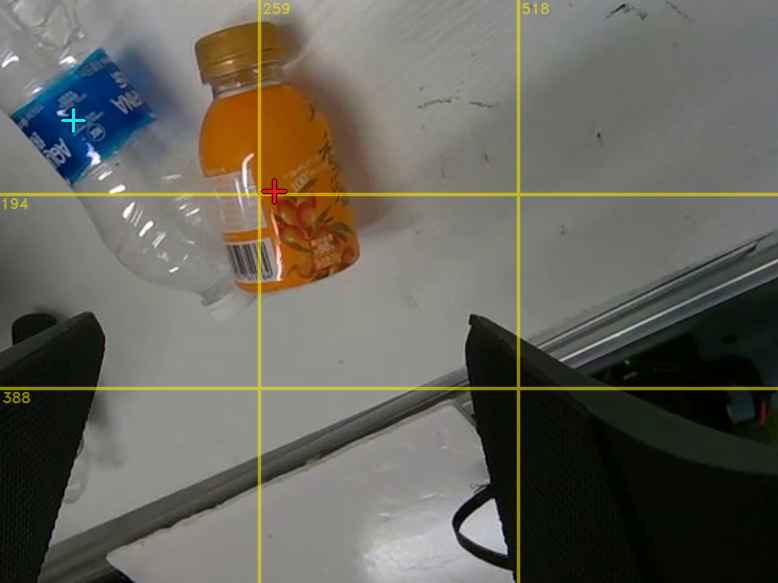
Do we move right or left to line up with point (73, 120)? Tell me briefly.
Pretty sure it's left.
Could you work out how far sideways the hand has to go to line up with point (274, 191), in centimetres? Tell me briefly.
Something like 0.9 cm to the left.
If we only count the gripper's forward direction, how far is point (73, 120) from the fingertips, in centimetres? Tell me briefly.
14.3 cm in the pointing direction.
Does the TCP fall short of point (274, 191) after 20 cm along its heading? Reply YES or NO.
NO
